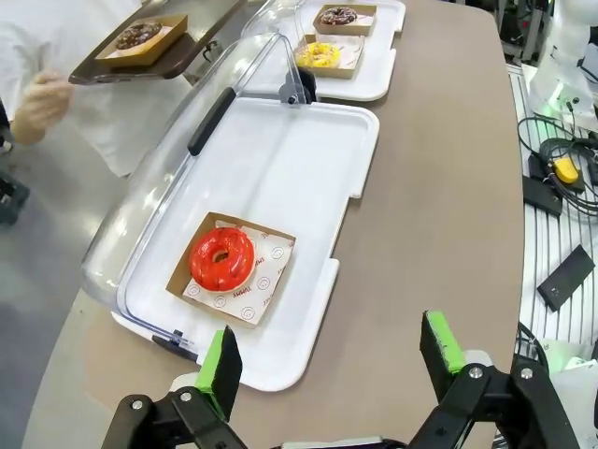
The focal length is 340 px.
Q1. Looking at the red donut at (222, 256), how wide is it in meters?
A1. I'd say 0.082m.

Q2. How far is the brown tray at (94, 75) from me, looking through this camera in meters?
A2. Looks like 0.388m.

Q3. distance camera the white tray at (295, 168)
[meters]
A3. 0.524m or so.

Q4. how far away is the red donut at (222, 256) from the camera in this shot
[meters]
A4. I'd say 0.420m.

